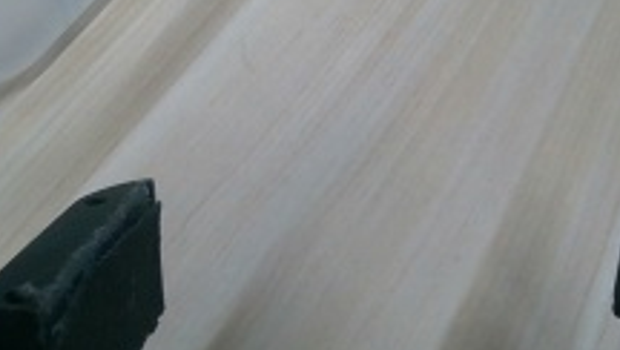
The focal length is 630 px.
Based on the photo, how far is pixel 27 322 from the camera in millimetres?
64

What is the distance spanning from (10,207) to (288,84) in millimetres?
67

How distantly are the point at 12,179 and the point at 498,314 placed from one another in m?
0.107

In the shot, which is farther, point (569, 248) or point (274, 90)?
point (274, 90)

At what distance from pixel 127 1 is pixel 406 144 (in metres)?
0.082

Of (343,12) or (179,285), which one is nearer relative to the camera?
(179,285)

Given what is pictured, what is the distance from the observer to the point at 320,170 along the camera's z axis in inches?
5.48

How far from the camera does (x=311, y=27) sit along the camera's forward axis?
160 millimetres

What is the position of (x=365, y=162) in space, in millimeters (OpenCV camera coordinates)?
(13, -3, 140)

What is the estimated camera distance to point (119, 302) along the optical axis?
3.16 inches

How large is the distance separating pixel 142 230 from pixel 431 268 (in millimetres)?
64

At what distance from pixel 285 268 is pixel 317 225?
12mm

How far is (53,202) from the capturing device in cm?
13.5

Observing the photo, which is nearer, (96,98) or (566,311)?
(566,311)

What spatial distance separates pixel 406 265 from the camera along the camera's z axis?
0.420 ft

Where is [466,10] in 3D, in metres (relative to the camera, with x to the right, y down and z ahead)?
(0.042, -0.044, 0.164)

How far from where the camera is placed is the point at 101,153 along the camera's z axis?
0.463ft

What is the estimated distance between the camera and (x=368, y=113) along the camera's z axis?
147mm

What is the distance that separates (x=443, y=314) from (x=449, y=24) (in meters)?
0.078

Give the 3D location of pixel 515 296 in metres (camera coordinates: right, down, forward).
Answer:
(0.042, 0.025, 0.125)

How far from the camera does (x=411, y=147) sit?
14.2 cm
